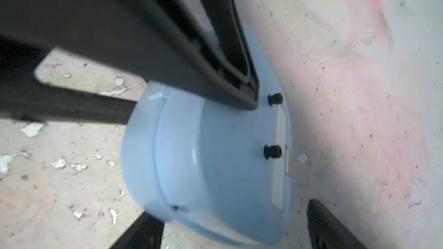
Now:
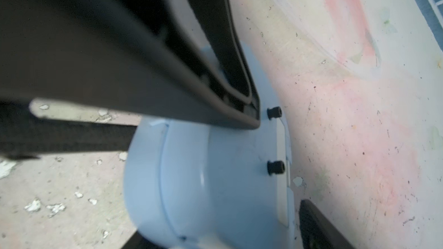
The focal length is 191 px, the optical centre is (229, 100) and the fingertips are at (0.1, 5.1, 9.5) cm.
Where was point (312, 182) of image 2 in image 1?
[317, 160]
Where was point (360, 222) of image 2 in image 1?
[364, 201]
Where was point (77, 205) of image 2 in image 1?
[97, 165]
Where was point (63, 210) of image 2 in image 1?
[85, 169]
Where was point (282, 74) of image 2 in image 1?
[290, 54]
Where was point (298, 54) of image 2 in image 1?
[308, 34]
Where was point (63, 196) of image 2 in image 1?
[84, 157]
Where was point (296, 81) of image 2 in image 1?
[304, 61]
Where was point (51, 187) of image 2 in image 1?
[74, 148]
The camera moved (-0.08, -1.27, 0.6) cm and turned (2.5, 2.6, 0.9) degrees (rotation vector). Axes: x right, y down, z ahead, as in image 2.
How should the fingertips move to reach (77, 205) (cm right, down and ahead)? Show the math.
Match in image 1: (97, 165)
Lens distortion: small, but non-square pixels can throw off triangulation
Depth by eye ≈ 12.5 cm
Right of the camera ≈ -10.1 cm
Down from the camera ≈ 6.4 cm
Offset = (right, down, depth) - fingertips = (-10.1, 6.4, 12.5) - (0.1, 5.1, 9.5) = (-10.2, 1.3, 3.0) cm
Would the fingertips close on that exact spot? no
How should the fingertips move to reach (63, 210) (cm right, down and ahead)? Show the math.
Match in image 1: (85, 169)
Lens distortion: small
Corrected for the turn = (85, 169) rotated by (-2.5, -2.6, -0.9) degrees = (69, 184)
Parallax in y = 184 - 210 = -26 px
Pixels from centre = 184 - 100 = 84 px
Depth = (focal length * move down - pixels from centre * move ahead) / parallax = (191 * (-1.27) - 84 * 0.6) / (-26) = (-242.57 - 50.4) / (-26) = -292.97 / (-26) = 11.3 cm
Right of the camera ≈ -9.9 cm
Down from the camera ≈ 6.1 cm
Offset = (right, down, depth) - fingertips = (-9.9, 6.1, 11.3) - (0.1, 5.1, 9.5) = (-10.0, 1.0, 1.8) cm
Would the fingertips close on that exact spot? no
